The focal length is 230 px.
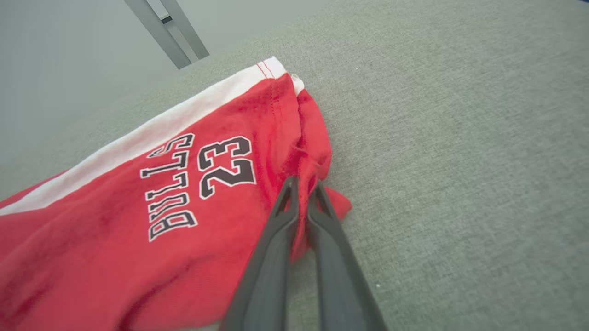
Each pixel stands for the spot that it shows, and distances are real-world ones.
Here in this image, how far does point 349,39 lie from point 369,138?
0.124 metres

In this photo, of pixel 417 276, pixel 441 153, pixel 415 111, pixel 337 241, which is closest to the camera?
pixel 337 241

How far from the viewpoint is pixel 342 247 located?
0.067 metres

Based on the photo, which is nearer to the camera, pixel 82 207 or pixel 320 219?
pixel 320 219

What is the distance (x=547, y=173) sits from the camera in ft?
0.316

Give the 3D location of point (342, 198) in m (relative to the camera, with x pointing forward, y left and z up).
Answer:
(0.113, -0.024, -0.017)

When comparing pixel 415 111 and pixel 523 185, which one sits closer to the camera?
pixel 523 185

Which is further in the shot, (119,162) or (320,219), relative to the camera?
(119,162)

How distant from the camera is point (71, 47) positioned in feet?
1.658

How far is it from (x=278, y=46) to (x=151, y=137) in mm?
163

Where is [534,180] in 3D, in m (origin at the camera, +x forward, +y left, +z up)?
(0.096, -0.106, -0.007)

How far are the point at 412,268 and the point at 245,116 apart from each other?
0.388 feet

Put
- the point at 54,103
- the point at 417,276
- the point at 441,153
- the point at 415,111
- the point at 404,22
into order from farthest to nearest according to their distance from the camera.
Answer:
the point at 54,103 > the point at 404,22 > the point at 415,111 > the point at 441,153 > the point at 417,276

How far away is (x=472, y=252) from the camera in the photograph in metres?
0.089

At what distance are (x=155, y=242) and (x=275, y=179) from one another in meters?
0.066

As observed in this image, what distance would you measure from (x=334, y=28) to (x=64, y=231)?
0.270 m

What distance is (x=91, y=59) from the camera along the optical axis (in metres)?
0.534

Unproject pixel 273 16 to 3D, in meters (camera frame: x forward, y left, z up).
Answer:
(0.557, 0.053, 0.368)

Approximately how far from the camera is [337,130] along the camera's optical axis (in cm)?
14.5

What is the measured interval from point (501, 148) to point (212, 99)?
17.3cm

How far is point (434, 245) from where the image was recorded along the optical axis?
0.095 m

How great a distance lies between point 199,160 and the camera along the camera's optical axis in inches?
4.91

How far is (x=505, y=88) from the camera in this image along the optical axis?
0.420 ft
